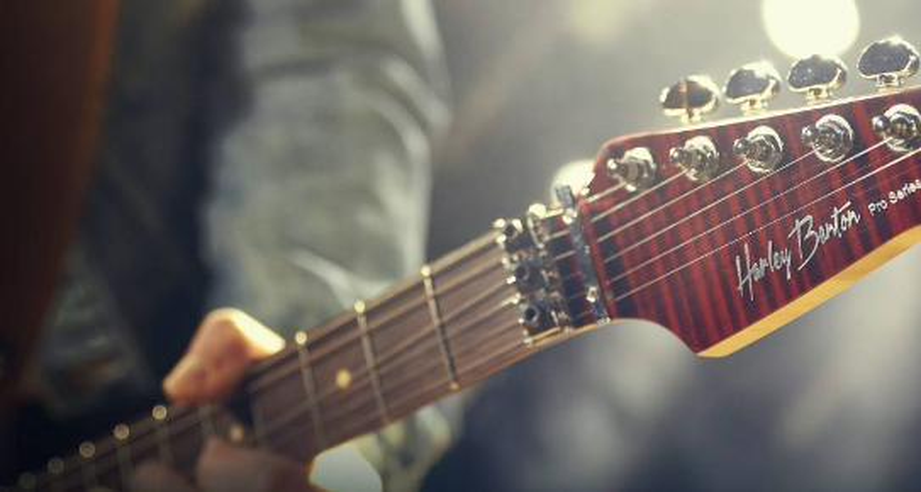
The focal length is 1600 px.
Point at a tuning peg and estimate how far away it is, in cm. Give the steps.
Location: (818, 77)
Opposite edges: (789, 82), (847, 70)
Size in the image = √((847 − 789)² + (82 − 70)²) = 59 px
True size ≈ 1.9 cm
Distance from the camera = focal length × true size / size in the image = 1600 × 1.9 / 59 = 51.5 cm
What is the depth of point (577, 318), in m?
0.594
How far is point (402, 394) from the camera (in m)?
0.686
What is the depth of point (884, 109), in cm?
49.8
